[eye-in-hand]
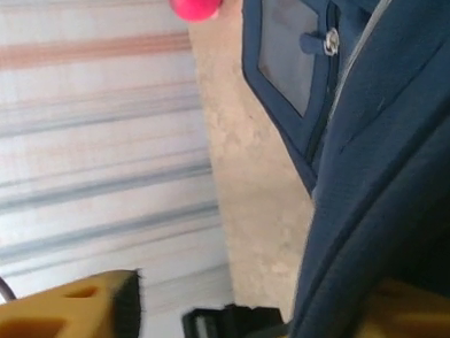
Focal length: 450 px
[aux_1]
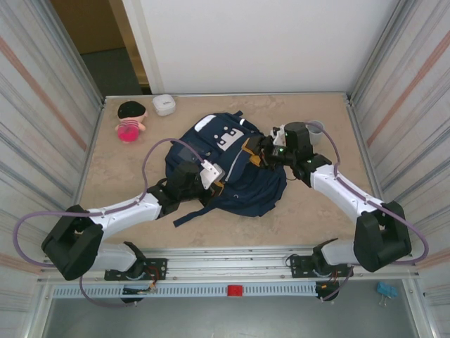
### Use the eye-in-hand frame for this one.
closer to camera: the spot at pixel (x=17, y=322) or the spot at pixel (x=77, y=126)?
spot at pixel (x=17, y=322)

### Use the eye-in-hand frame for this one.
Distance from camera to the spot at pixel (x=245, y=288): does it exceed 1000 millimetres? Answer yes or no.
no

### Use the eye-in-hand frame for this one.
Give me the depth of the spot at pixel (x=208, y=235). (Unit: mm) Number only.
808

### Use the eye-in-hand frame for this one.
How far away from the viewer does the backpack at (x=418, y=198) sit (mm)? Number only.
60

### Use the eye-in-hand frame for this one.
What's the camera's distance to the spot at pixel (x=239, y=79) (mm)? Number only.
568

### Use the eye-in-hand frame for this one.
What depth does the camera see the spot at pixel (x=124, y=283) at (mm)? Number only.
86

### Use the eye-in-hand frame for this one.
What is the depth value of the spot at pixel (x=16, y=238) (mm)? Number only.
704

